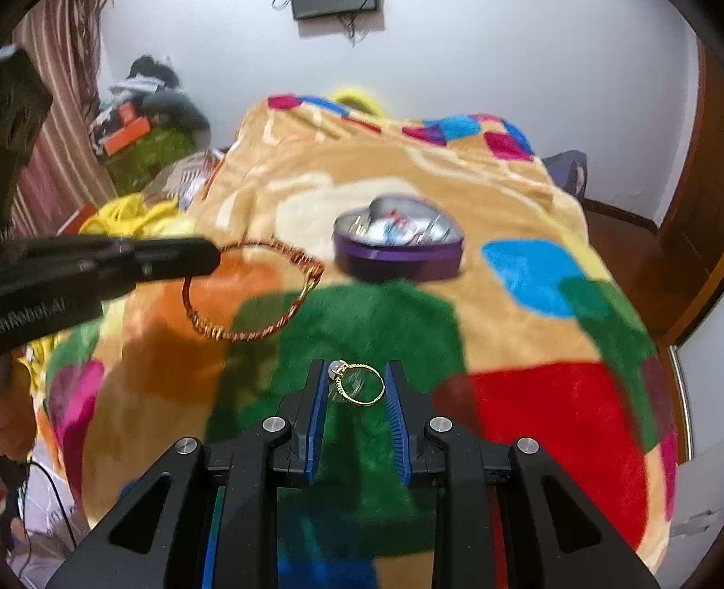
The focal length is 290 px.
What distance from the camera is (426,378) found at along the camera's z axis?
0.516 ft

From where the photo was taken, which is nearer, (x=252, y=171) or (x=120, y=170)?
(x=252, y=171)

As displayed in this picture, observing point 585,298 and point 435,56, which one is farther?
point 435,56

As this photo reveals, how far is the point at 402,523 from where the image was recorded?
0.327 ft

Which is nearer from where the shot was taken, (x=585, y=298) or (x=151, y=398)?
(x=151, y=398)

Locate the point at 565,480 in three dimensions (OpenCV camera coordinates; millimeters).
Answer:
(52, 46, 48)

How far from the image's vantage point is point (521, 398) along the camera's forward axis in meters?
0.138

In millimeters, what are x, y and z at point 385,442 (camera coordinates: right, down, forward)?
(12, 74, 131)

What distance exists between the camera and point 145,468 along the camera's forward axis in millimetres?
101

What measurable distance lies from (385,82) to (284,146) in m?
0.934

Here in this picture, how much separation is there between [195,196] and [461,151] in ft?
2.079

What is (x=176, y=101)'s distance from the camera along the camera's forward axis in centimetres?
109.1

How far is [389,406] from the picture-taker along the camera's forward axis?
9.7 cm

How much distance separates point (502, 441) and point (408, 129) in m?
0.760

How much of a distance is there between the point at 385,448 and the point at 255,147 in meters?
0.643

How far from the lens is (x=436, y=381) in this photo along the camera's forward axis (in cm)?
15.6

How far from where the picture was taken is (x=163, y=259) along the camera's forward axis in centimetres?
9.9

